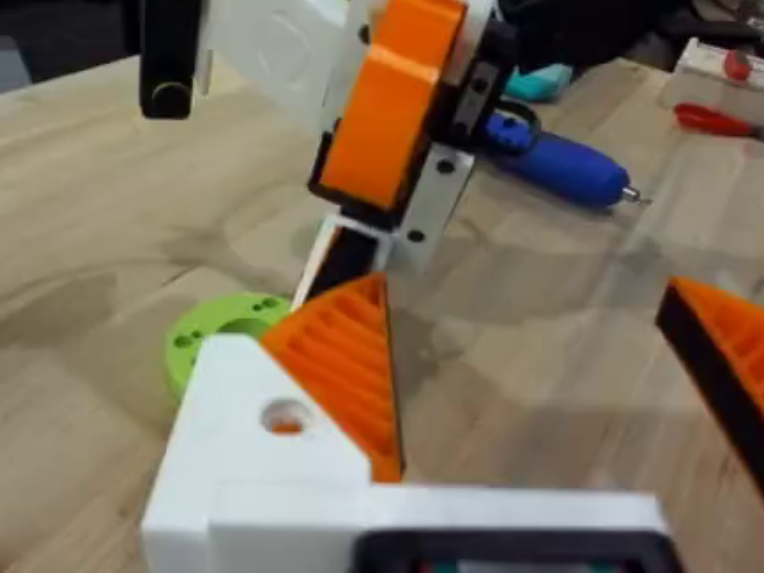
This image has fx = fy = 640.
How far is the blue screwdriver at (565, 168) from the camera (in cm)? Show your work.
True size ≈ 4.5 cm
Edges: (553, 193), (577, 144)
Size in the image = √((577 − 553)² + (193 − 144)²) = 55 px
Distance = focal length × true size / size in the image = 640 × 4.5 / 55 = 52.4 cm
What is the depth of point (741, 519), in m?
0.326
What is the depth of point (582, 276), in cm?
46.9
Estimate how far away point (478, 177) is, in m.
0.562
